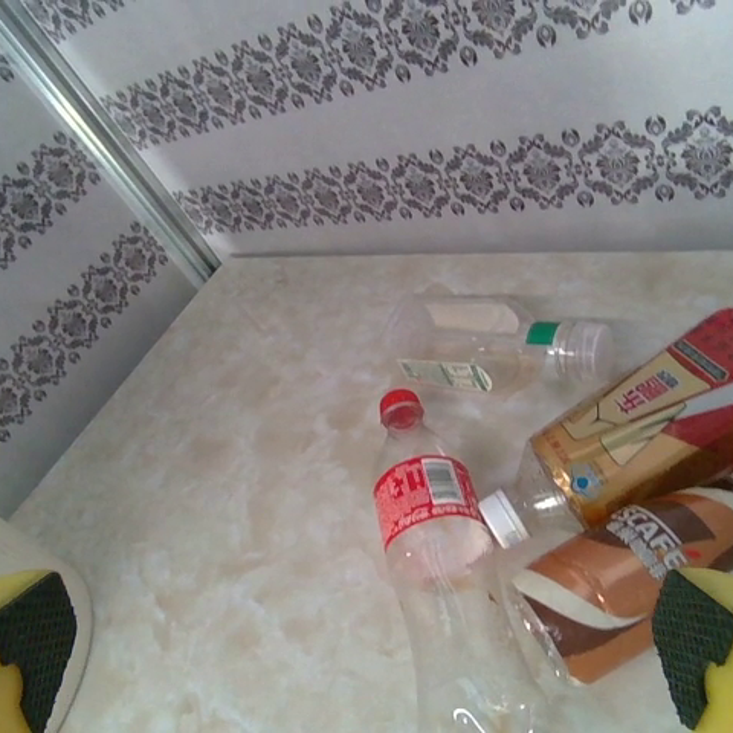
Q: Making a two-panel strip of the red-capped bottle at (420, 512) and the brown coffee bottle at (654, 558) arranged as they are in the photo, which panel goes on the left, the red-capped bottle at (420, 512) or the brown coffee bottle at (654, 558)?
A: The red-capped bottle.
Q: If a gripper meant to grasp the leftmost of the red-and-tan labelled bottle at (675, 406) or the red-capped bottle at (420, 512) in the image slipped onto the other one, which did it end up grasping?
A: The red-and-tan labelled bottle.
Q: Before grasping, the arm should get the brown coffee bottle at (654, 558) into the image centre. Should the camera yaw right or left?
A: Right.
